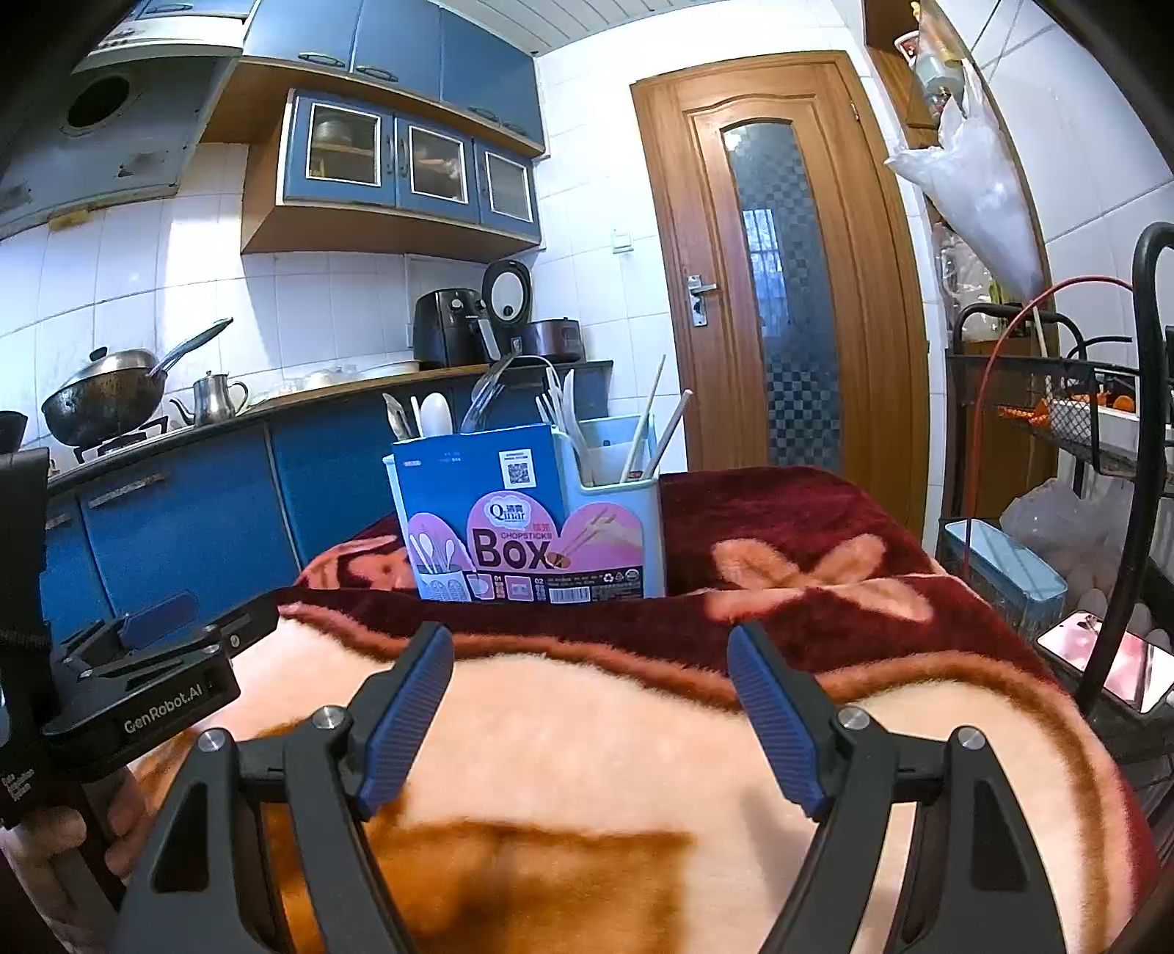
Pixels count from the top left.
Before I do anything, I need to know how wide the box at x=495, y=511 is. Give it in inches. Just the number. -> 4.5
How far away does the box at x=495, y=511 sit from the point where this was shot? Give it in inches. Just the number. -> 11.0
